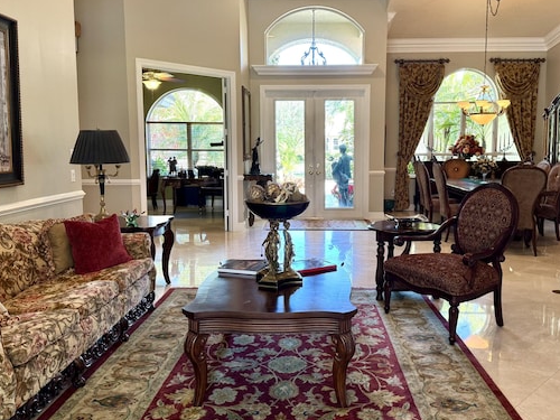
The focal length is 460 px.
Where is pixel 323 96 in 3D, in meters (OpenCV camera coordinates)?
(0.78, -2.03, 8.10)

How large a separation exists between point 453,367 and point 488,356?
1.06 ft

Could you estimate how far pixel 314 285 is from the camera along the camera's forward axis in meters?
2.81

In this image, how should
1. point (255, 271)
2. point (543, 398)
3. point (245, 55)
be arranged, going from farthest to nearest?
point (245, 55) > point (255, 271) > point (543, 398)

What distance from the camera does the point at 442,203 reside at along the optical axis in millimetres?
6303

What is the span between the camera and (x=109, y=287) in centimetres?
302

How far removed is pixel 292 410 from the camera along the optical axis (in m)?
2.39

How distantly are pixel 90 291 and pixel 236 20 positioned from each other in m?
5.15

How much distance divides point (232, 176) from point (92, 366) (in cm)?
444

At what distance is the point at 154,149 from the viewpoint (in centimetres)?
1087

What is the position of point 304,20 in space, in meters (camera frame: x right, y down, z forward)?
(0.49, -3.83, 9.09)

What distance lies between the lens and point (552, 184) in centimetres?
624

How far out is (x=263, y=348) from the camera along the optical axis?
3126mm

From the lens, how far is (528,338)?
318 centimetres

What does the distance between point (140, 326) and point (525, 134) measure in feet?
27.7

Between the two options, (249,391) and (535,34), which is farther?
(535,34)

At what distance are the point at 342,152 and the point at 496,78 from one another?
377 centimetres

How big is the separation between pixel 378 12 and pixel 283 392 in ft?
23.0

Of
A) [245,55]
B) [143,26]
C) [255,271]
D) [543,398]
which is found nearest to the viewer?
[543,398]

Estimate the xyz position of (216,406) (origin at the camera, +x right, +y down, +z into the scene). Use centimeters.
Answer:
(-33, 102, 246)

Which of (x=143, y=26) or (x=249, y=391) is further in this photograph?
(x=143, y=26)

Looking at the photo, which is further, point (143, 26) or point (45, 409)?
point (143, 26)

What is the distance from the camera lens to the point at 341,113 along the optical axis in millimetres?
8128
